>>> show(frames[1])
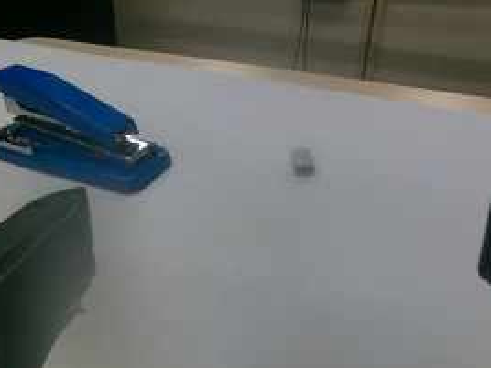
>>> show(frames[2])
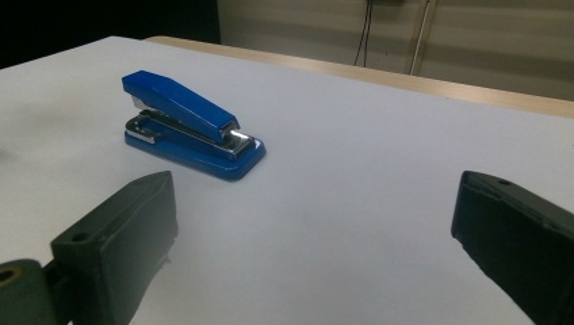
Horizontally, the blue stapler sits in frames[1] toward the left.
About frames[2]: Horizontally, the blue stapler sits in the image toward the left.
